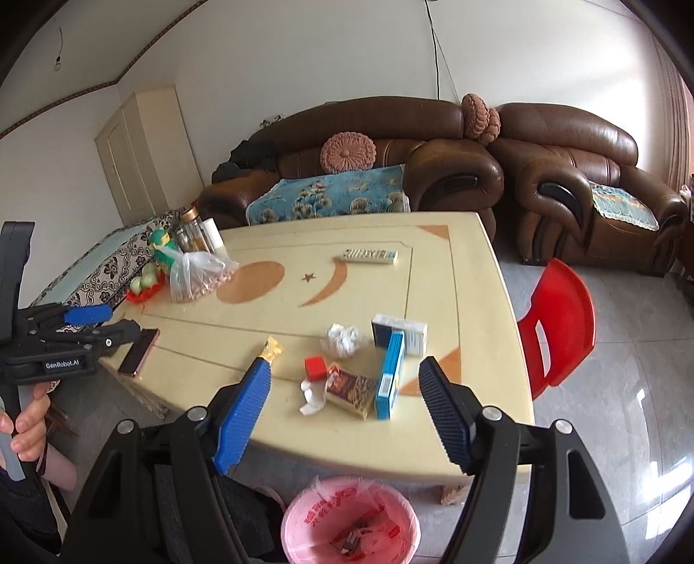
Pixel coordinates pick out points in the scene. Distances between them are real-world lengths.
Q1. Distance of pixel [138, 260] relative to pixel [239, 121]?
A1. 1.5 metres

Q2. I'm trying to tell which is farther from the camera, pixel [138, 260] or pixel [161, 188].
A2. pixel [161, 188]

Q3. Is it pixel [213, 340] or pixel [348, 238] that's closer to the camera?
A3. pixel [213, 340]

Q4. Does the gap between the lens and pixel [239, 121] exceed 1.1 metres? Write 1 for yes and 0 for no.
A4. 1

